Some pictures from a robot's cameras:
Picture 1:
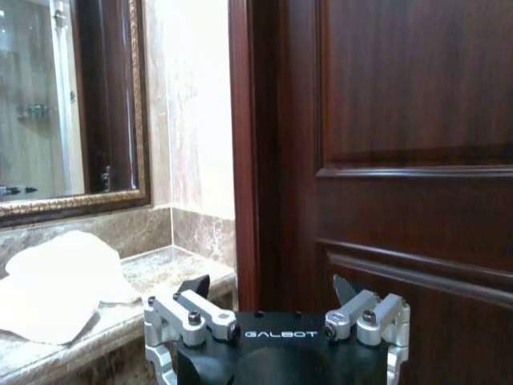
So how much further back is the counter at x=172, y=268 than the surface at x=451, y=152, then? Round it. 12 in.
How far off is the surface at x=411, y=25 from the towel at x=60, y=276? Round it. 35 in.
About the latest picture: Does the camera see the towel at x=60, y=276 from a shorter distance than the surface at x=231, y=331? No.
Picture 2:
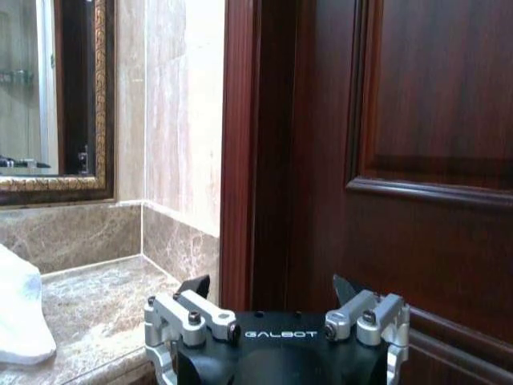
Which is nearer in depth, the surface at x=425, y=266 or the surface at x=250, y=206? The surface at x=425, y=266.
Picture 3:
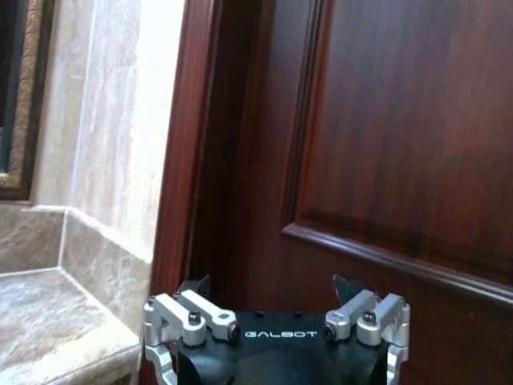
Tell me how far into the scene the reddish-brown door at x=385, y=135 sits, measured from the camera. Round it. 16 in.
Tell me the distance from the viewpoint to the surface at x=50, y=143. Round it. 26 in.
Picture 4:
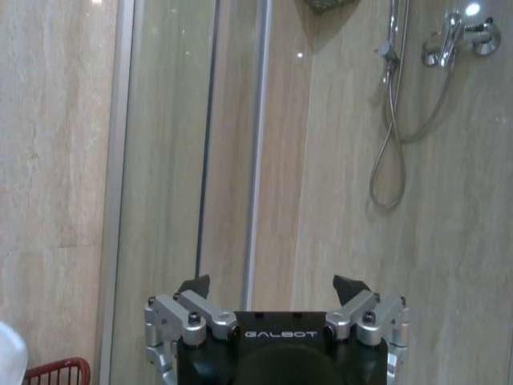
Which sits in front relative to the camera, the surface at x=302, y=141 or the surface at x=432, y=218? The surface at x=432, y=218.
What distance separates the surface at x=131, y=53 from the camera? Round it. 27 in.
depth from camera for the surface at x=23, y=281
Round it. 24 in.
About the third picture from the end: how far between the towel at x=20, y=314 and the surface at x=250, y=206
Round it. 15 in.
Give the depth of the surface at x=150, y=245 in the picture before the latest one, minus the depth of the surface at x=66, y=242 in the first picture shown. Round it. -6 in.
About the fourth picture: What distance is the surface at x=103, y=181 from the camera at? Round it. 27 in.
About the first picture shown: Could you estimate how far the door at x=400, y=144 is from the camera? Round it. 22 in.
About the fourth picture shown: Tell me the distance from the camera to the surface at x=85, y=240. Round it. 27 in.
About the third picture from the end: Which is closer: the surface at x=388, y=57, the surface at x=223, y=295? The surface at x=388, y=57.
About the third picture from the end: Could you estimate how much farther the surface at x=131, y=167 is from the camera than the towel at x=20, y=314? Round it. 14 in.
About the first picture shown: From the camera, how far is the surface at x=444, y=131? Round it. 20 in.
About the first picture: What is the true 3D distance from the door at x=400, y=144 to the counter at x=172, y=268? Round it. 27 in.
